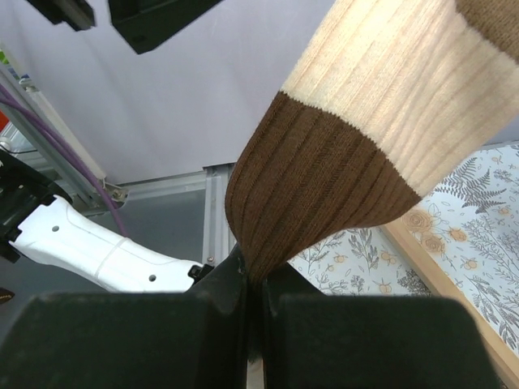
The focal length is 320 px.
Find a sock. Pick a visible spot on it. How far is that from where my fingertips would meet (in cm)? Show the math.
Where the fingertips would meet: at (256, 239), depth ≈ 14.9 cm
Sock: at (401, 85), depth ≈ 8.9 cm
Ahead = object depth - fingertip depth = 8.9 - 14.9 = -6.0 cm
Right of the fingertips ≈ 4.1 cm
Down from the fingertips ≈ -5.1 cm
Distance = √(ahead² + right² + down²) = √((-6.0)² + 4.1² + (-5.1)²) = 8.9 cm
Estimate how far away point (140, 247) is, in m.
0.32
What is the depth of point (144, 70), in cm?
44.5
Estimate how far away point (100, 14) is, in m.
0.39
